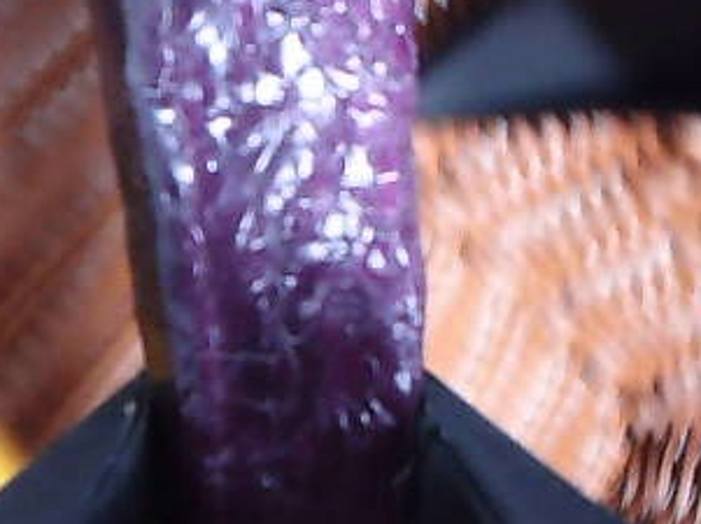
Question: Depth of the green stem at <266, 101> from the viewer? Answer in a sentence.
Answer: In this image, the depth of the green stem at <266, 101> is roughly 9.4 centimetres.

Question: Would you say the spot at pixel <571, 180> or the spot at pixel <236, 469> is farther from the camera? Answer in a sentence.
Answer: As for the spot at pixel <571, 180> and the spot at pixel <236, 469>, the farther away is the spot at pixel <571, 180>.

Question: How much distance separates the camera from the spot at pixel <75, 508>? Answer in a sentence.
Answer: Seen from the camera, the spot at pixel <75, 508> lies at a depth of 8.9 centimetres.

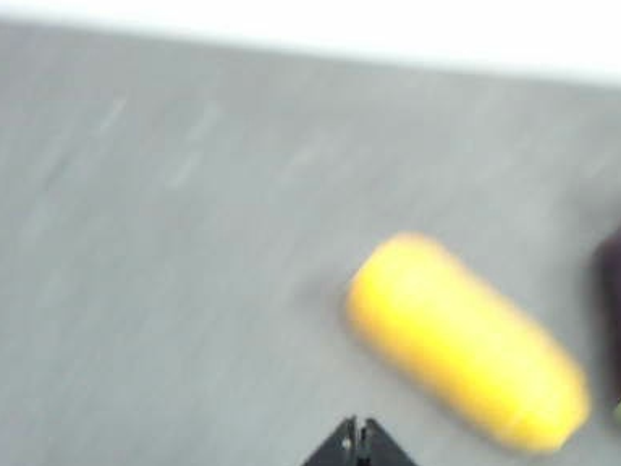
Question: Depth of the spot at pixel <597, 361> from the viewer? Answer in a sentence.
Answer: In this image, the depth of the spot at pixel <597, 361> is roughly 38.9 centimetres.

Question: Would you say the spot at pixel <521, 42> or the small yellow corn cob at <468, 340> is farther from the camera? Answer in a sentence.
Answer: As for the spot at pixel <521, 42> and the small yellow corn cob at <468, 340>, the farther away is the spot at pixel <521, 42>.

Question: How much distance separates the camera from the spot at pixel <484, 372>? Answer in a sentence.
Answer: Seen from the camera, the spot at pixel <484, 372> lies at a depth of 32.5 centimetres.

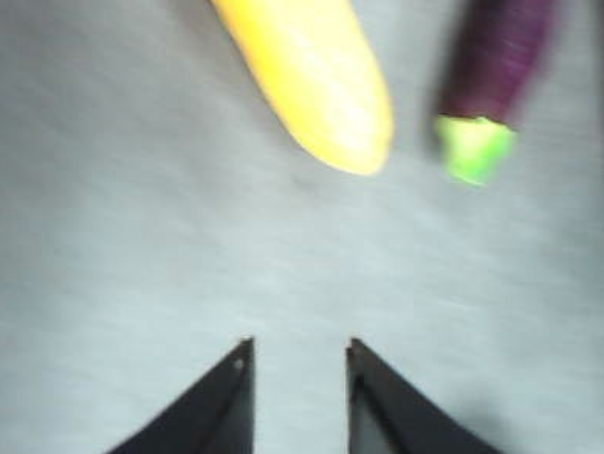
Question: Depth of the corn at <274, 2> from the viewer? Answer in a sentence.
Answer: In this image, the depth of the corn at <274, 2> is roughly 24.5 centimetres.

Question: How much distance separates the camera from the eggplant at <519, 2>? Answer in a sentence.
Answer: Seen from the camera, the eggplant at <519, 2> lies at a depth of 30.3 centimetres.

